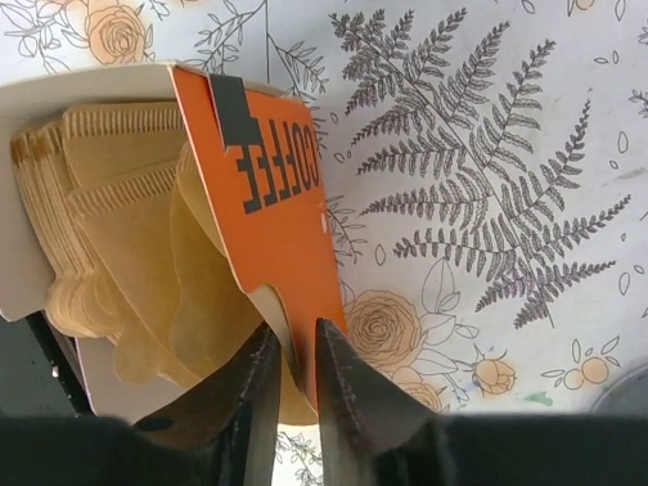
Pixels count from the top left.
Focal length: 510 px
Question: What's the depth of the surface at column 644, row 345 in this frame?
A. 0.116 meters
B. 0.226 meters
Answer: B

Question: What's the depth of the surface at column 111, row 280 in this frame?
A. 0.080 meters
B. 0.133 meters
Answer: B

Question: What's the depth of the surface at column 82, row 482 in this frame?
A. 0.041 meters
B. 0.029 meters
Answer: B

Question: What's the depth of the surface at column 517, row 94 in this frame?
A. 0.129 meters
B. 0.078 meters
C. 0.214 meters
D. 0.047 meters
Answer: C

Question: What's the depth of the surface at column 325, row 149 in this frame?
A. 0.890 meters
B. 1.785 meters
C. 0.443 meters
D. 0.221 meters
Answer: D

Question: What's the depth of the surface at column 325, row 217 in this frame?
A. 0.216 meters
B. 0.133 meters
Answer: A

